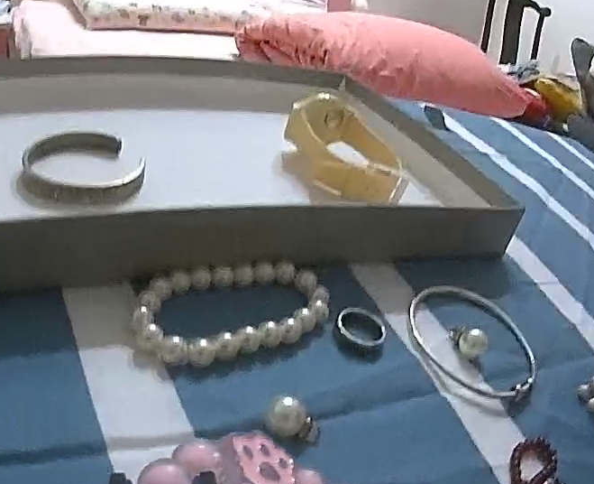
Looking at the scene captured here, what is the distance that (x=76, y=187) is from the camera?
245 mm

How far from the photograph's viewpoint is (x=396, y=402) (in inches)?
7.87

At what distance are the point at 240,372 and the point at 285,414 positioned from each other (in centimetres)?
2.8

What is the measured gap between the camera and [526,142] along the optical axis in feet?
2.01

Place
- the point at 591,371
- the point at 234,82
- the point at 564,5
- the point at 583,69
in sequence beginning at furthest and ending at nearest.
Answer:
the point at 564,5 → the point at 583,69 → the point at 234,82 → the point at 591,371

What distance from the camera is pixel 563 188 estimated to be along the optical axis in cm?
51.3

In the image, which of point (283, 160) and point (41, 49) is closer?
point (283, 160)

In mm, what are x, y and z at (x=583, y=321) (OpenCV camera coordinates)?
(176, 37, 302)

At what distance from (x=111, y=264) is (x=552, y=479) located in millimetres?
193

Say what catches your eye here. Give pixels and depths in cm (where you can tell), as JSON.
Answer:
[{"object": "grey tray", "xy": [192, 249], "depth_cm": 21.7}, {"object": "pearl bracelet", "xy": [227, 317]}, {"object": "ring", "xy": [359, 330]}, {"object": "cream watch", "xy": [341, 156]}, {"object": "silver bangle", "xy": [471, 344]}, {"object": "silver cuff", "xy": [83, 181], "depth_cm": 26.8}]

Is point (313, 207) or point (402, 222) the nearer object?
point (313, 207)

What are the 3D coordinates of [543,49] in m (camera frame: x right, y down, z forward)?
(1.412, -1.112, 2.764)

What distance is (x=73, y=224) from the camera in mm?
184

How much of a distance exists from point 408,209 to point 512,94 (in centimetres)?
143.1

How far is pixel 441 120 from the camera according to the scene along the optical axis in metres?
0.55

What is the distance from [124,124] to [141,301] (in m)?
0.18

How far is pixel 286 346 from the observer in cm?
20.8

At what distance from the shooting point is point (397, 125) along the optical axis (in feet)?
1.33
